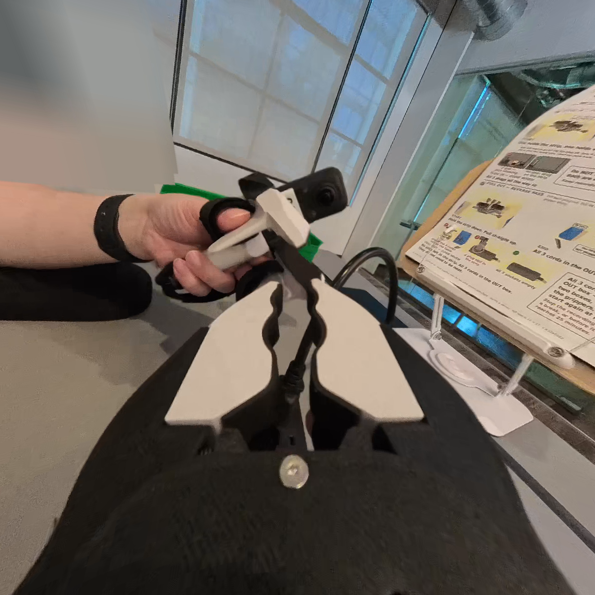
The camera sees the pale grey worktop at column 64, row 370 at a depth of 0.216 m.
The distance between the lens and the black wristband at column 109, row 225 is 0.220 m.
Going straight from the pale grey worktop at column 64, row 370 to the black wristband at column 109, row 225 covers 0.132 m.
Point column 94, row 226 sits 0.224 m from the camera.
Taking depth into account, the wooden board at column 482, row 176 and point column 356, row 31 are 3.233 m apart.
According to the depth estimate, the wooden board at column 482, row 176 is 0.411 m from the camera.
